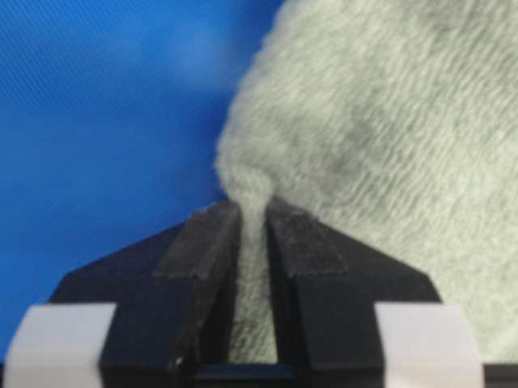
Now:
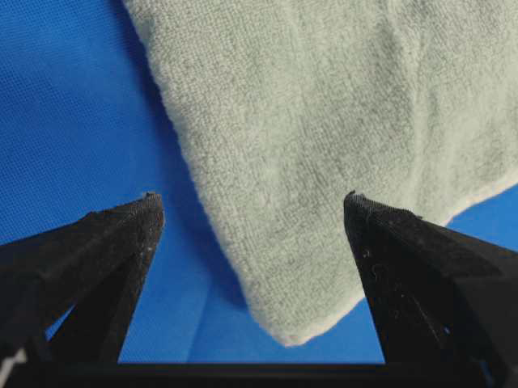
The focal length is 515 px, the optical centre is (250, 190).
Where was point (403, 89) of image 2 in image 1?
out of view
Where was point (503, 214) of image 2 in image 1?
out of view
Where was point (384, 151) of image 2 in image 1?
out of view
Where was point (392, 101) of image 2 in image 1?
out of view
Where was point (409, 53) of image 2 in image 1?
out of view
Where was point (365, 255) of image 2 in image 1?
on the gripper
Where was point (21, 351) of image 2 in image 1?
on the gripper
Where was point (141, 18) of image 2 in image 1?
out of view
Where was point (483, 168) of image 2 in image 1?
out of view
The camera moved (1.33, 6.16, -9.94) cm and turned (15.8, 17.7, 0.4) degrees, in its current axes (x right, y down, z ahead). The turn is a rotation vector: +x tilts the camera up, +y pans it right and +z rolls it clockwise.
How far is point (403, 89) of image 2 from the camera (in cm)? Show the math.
Match in image 1: out of view, so can't triangulate
Estimated depth ≈ 26.7 cm
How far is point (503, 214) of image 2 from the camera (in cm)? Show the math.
Match in image 1: out of view, so can't triangulate
Estimated depth ≈ 31.5 cm
